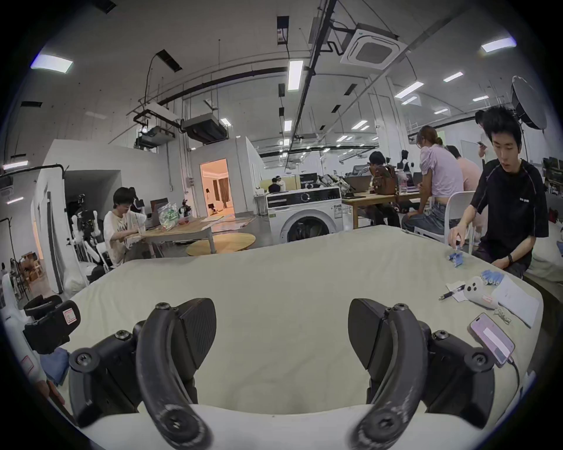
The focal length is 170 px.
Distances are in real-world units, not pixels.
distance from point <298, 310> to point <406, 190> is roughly 1.45 m
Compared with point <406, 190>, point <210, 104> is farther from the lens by 4.00 m.
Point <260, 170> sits 7.27 m from the camera.
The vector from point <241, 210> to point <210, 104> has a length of 4.66 m.
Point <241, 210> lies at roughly 6.16 m from the camera.
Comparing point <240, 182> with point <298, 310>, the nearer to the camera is point <298, 310>.
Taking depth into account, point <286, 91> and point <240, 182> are 4.42 m apart.
